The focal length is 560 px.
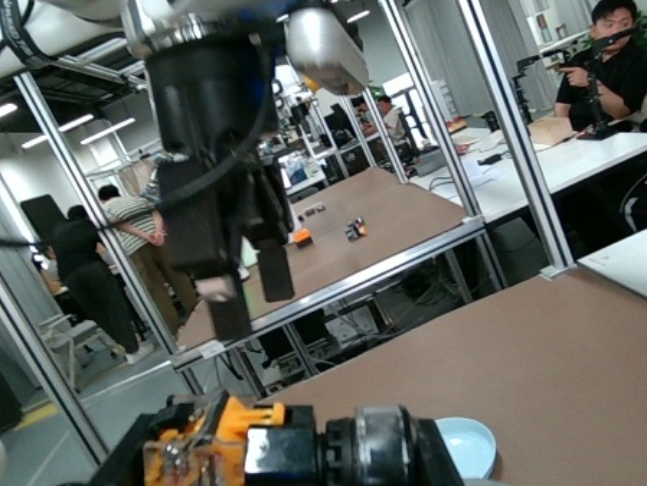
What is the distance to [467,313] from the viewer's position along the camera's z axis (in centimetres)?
129.1

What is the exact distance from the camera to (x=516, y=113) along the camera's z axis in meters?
1.193

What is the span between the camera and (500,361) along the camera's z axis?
1.042 meters

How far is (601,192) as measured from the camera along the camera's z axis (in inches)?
82.57

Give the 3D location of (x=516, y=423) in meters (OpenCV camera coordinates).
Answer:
(0.300, 0.280, 0.862)

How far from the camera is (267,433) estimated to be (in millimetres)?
134

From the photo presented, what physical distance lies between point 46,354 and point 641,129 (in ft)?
8.022

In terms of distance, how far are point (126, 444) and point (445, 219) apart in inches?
79.57

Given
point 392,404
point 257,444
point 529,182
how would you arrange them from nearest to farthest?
point 257,444, point 392,404, point 529,182

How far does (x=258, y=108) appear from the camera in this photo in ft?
1.013

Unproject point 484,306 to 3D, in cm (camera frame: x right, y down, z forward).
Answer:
(37.3, 14.6, 128.6)

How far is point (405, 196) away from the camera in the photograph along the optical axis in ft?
9.135

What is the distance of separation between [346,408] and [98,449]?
1.944 ft

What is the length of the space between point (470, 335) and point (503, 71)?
56.4cm

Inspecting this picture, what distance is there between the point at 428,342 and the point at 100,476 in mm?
1166

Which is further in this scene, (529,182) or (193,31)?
(529,182)

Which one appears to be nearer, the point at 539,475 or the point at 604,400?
the point at 539,475

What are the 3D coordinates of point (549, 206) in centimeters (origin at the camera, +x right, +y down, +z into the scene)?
(50.6, -8.1, 123.8)

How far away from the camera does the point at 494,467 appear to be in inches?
31.20

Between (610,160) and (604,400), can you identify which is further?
(610,160)

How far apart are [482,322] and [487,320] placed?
13 mm

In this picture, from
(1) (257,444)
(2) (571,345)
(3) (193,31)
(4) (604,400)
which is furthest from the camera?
(2) (571,345)

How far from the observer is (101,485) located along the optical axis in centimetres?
11.9
